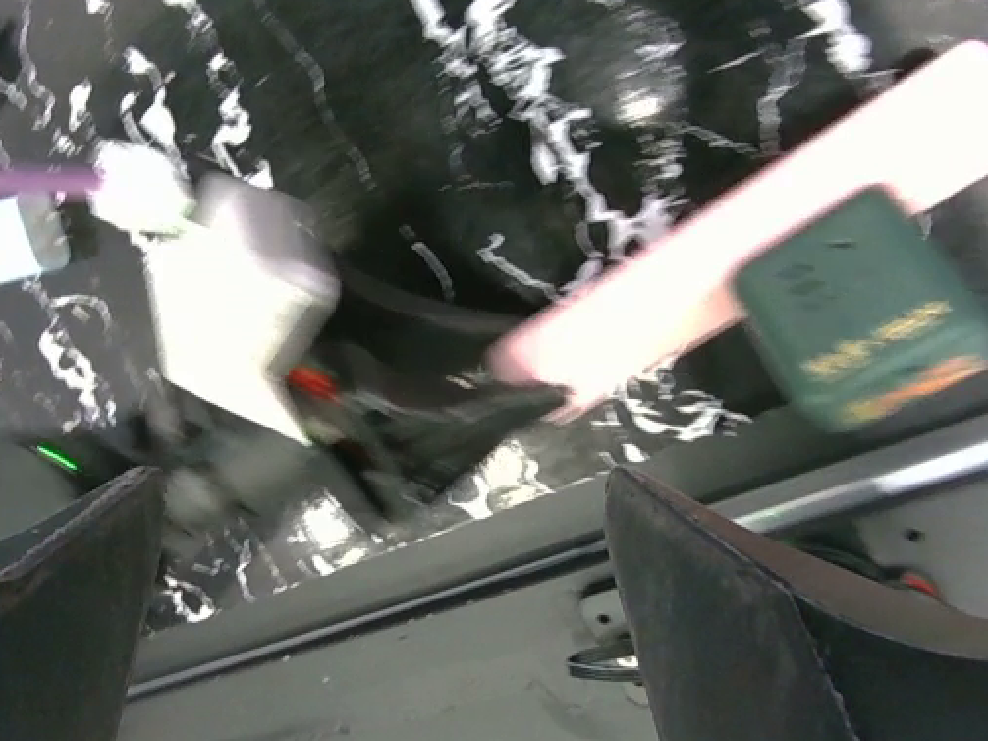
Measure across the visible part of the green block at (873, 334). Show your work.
Physical size ≈ 6.3 cm
Endpoints: (807, 226), (915, 402)
Size in pixels = sqrt((915 - 807)^2 + (402 - 226)^2) = 206 px
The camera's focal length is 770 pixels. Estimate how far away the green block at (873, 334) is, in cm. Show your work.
Depth = focal length * physical size / size in pixels = 770 * 6.3 / 206 = 23.5 cm
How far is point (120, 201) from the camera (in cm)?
22.4
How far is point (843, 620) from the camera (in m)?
0.075
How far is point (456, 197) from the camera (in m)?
0.345
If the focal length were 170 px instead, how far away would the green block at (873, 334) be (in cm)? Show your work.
Depth = focal length * physical size / size in pixels = 170 * 6.3 / 206 = 5.2 cm
